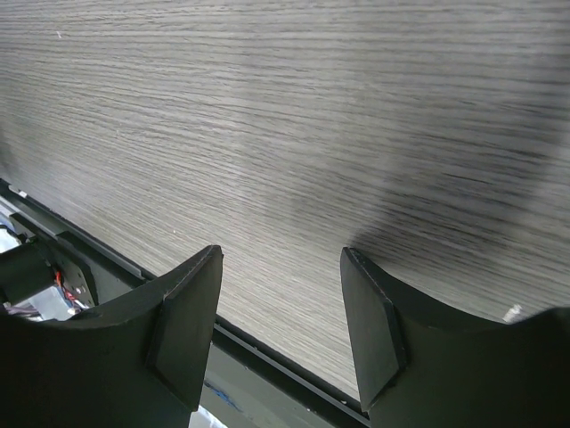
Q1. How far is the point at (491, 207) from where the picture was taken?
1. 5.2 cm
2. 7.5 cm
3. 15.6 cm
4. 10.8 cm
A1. 4.

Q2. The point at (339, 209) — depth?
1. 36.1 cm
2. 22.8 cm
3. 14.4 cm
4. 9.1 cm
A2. 3.

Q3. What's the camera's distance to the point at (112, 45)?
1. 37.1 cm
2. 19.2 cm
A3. 2.

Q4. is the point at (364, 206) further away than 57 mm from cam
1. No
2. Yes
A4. 2.

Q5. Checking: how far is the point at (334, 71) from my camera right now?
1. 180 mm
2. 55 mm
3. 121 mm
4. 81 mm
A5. 3.

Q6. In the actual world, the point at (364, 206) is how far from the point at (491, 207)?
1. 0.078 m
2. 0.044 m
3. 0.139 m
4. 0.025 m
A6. 2.

